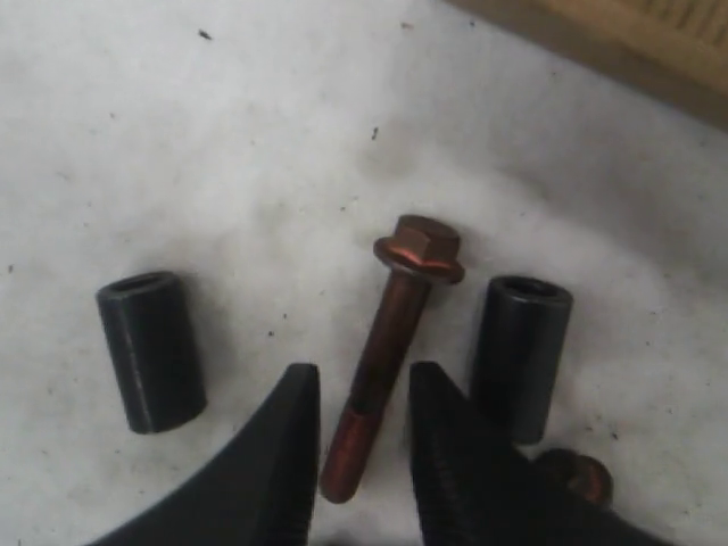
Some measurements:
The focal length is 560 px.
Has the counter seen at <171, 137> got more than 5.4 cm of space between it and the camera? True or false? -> True
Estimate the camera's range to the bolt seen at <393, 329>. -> 12.3 cm
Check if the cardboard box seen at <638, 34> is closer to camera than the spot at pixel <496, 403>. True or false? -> True
